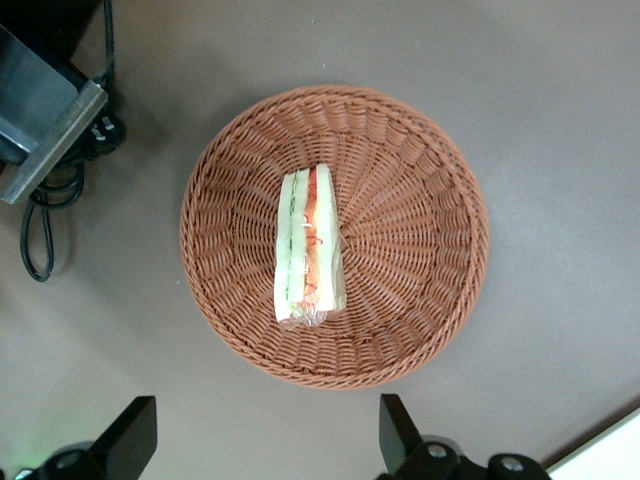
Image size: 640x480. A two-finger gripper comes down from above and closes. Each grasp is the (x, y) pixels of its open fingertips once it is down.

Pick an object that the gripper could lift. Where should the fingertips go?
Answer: [[258, 274], [354, 249]]

